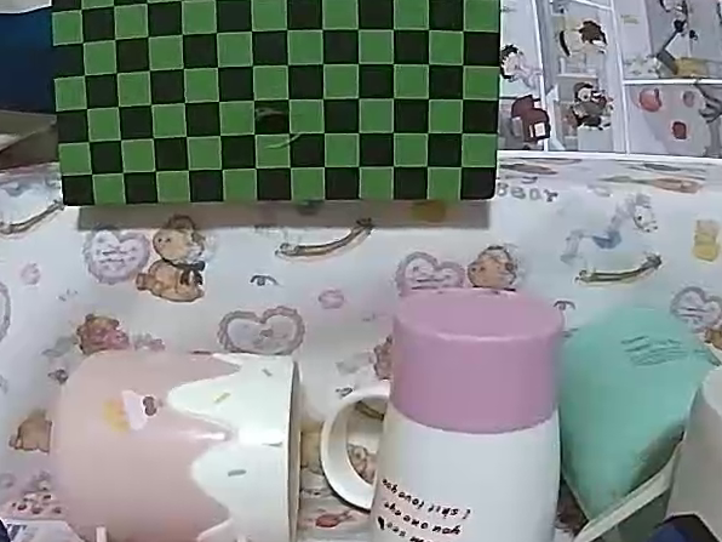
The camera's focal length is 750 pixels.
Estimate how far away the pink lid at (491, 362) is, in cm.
26.8
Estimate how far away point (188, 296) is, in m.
0.312
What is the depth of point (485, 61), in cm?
26.9
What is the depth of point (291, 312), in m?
0.315
